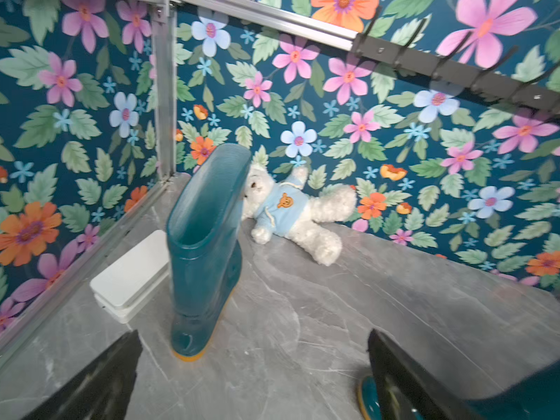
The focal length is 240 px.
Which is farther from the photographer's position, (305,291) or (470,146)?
(470,146)

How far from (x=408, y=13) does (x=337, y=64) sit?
13.6 cm

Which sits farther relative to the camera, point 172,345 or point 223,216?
point 172,345

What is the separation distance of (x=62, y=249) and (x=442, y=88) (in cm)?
80.7

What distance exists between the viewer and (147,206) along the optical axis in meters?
0.544

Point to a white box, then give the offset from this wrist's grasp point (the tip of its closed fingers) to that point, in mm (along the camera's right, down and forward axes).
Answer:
(131, 272), offset (-235, 45, 268)

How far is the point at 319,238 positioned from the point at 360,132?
26.9 centimetres

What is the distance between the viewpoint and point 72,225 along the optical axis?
406 mm

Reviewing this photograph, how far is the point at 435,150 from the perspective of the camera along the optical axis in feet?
1.945

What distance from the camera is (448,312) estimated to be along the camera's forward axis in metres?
0.567

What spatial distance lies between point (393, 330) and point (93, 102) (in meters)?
0.694

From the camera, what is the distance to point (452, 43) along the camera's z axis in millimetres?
473

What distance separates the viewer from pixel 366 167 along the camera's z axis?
0.632 meters

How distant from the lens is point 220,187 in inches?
8.88

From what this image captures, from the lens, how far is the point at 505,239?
2.296 feet

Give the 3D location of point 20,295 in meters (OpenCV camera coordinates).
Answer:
(-0.416, 0.128, 0.335)

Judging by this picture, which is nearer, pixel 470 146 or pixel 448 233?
pixel 470 146

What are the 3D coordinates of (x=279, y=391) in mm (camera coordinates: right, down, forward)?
(-3, 252, 346)
